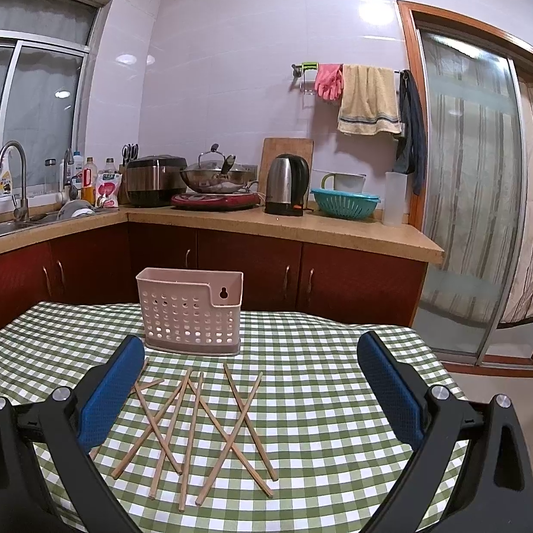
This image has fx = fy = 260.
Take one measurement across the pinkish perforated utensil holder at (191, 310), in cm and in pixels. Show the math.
Physical span ≈ 15.7 cm
Edge pixels: (186, 353), (189, 269)
Apparent span = √((189 - 186)² + (353 - 269)²) = 84 px
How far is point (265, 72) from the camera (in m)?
1.14
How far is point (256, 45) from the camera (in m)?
1.10
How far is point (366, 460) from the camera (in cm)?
24.1
